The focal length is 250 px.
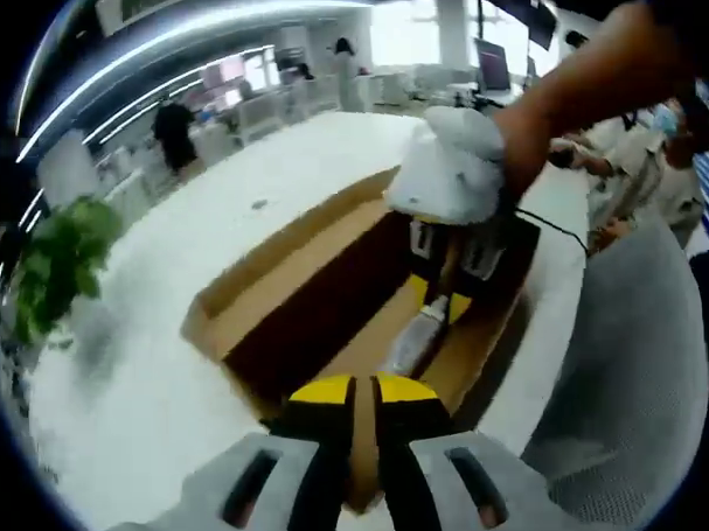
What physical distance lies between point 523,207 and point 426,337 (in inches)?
12.86

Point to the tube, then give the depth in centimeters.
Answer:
(412, 344), 21.3 centimeters

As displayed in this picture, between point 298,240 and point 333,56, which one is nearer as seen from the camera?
point 298,240

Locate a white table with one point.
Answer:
(158, 374)

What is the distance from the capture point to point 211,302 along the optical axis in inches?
11.52

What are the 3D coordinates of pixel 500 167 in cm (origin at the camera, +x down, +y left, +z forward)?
(-6.7, -9.8, 13.6)

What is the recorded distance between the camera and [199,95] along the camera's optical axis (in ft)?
6.754

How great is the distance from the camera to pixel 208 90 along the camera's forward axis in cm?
211.2

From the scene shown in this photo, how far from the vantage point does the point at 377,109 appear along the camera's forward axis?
3.645 metres

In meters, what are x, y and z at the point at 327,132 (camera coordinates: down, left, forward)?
(-0.517, 0.109, 0.857)

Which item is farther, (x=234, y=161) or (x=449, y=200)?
(x=234, y=161)

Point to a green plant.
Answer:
(58,263)

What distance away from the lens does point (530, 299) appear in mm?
243

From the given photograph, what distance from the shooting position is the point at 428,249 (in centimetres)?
22.3

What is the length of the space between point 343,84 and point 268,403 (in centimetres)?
397.6

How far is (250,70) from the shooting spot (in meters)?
2.471

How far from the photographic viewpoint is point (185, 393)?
0.777 ft

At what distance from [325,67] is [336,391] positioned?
12.513 feet

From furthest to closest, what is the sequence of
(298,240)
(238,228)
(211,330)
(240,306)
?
(238,228) > (298,240) > (240,306) > (211,330)

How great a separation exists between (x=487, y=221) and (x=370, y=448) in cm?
22.2
